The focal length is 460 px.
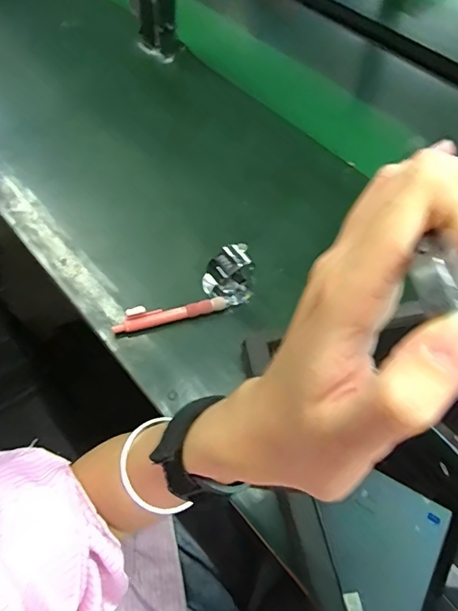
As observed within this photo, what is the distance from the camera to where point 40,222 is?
0.547 meters

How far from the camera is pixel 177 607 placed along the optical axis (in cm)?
44.4

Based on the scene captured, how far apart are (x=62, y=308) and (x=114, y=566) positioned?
0.743 meters

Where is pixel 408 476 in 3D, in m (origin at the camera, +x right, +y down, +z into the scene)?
(0.179, 0.172, 0.465)

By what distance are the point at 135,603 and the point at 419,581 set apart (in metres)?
0.268

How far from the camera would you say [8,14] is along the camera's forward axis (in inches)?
34.45

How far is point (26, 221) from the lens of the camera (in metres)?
0.545

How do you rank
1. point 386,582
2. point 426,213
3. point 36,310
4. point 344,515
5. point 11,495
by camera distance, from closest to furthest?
point 426,213, point 11,495, point 386,582, point 344,515, point 36,310

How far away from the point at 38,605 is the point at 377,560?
0.342m

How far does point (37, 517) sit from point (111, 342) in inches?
9.41

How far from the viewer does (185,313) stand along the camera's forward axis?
476 millimetres

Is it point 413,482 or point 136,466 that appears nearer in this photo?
point 136,466

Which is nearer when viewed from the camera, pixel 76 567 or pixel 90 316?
pixel 76 567

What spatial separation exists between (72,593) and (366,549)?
0.316 meters

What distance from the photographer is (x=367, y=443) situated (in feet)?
0.420

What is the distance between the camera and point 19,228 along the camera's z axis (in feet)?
1.763

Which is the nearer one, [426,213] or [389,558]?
[426,213]

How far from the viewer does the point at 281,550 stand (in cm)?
37.5

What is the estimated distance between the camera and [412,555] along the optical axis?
0.442m

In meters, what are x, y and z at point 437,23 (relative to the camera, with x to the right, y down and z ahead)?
(0.500, -0.678, 1.129)

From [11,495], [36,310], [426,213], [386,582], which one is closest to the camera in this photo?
[426,213]

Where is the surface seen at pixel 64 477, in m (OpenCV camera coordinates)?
(-0.104, 0.108, 0.284)

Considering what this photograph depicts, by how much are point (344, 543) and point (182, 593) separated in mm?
175
